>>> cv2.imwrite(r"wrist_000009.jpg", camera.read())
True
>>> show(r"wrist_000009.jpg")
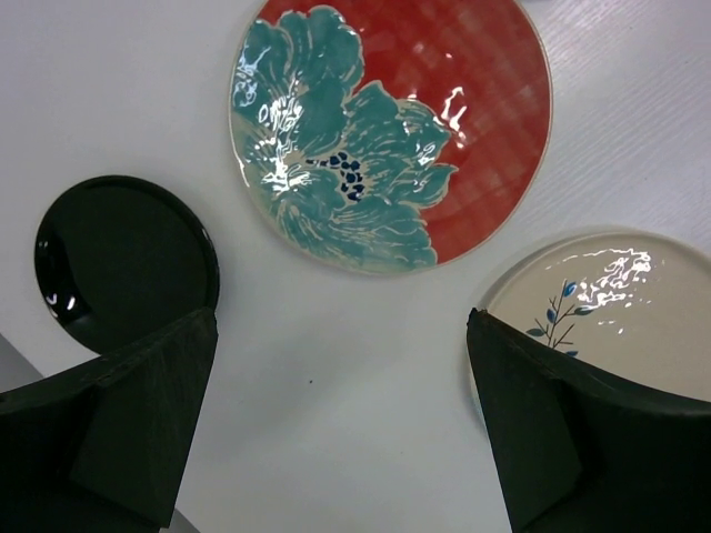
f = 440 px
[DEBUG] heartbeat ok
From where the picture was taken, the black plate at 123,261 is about 34.3 centimetres away.
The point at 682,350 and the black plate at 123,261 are 44.0 centimetres apart.
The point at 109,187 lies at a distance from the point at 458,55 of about 27.1 centimetres.
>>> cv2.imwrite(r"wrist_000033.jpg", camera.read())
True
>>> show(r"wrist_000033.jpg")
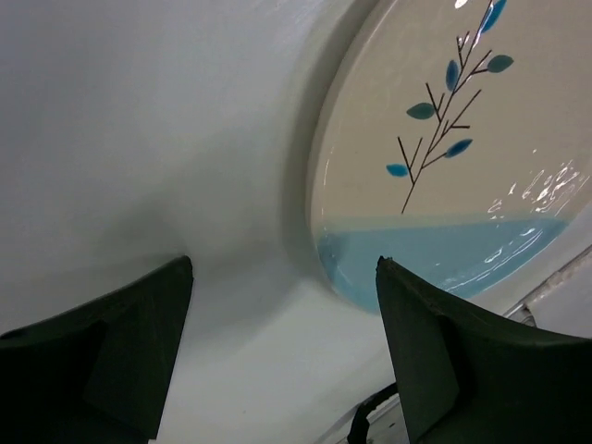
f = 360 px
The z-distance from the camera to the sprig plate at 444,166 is 17.2 centimetres.
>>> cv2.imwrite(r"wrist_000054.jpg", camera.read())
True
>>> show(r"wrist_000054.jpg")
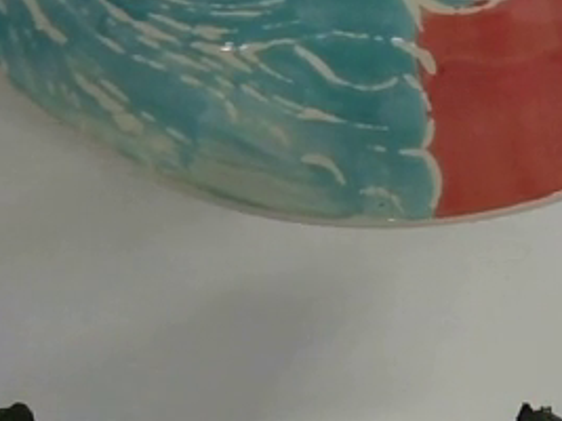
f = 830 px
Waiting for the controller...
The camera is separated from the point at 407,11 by 17.6 centimetres.
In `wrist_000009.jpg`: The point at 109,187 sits 32.6 centimetres from the camera.
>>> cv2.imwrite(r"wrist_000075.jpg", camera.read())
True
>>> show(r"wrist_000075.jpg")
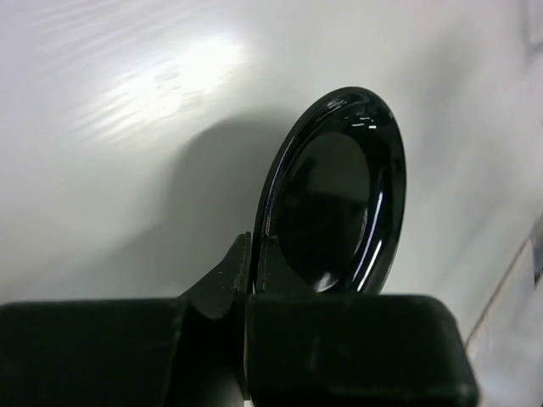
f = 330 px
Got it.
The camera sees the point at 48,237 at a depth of 15.0 centimetres.
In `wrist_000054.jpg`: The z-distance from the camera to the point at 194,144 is 17.8 centimetres.
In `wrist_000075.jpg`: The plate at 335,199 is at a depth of 20.0 centimetres.
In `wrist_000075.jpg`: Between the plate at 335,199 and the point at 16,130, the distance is 16.0 centimetres.
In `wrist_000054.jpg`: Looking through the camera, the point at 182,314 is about 22.1 centimetres away.
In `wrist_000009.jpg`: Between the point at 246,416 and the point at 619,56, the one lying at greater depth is the point at 246,416.
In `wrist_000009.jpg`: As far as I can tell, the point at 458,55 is 29.2 centimetres from the camera.
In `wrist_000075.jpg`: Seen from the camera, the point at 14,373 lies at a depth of 3.0 centimetres.
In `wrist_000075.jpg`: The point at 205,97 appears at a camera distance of 18.6 centimetres.
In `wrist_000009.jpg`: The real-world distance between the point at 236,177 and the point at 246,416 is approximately 20.2 centimetres.
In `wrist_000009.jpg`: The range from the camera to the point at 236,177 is 33.2 centimetres.
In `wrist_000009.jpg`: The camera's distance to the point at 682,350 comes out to 32.9 centimetres.
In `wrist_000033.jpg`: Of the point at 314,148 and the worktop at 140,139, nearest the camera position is the worktop at 140,139.
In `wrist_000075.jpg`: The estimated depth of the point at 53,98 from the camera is 14.4 centimetres.
